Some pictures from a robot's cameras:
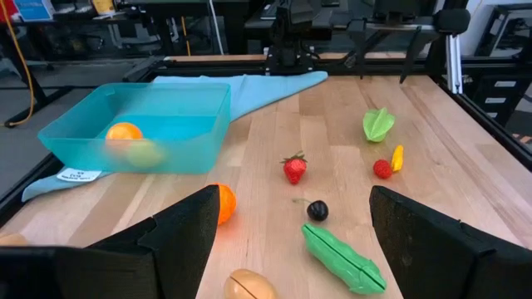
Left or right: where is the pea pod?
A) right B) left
A
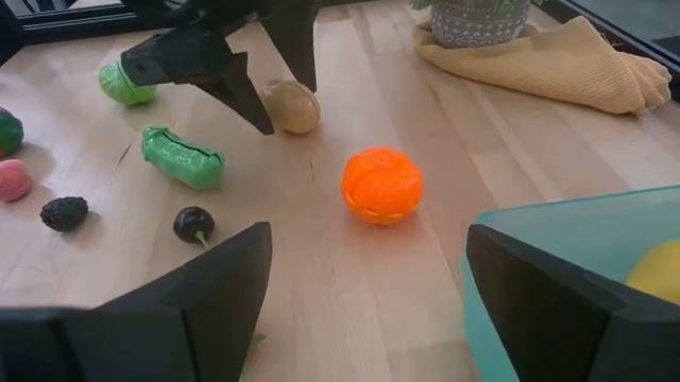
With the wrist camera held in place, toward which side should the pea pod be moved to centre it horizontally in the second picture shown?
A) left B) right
B
